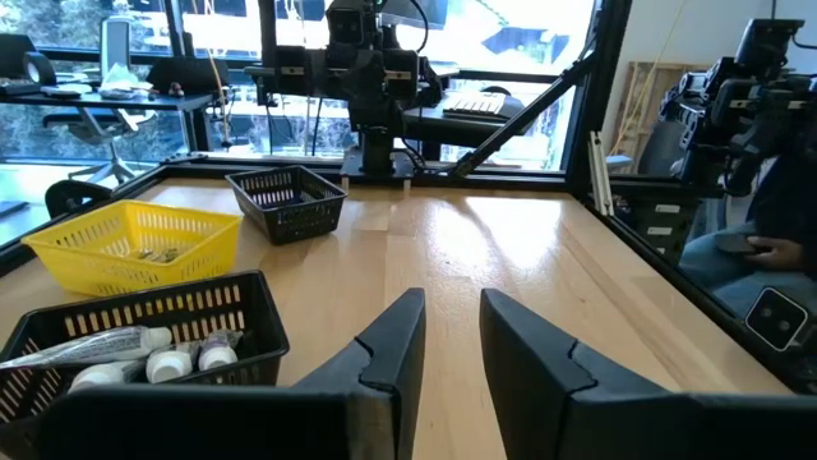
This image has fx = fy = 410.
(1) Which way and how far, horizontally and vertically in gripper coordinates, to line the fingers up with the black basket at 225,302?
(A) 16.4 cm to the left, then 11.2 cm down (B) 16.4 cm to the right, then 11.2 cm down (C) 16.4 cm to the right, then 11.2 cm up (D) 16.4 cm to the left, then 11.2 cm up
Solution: (A)
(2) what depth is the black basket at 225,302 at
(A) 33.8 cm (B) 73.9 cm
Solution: (A)
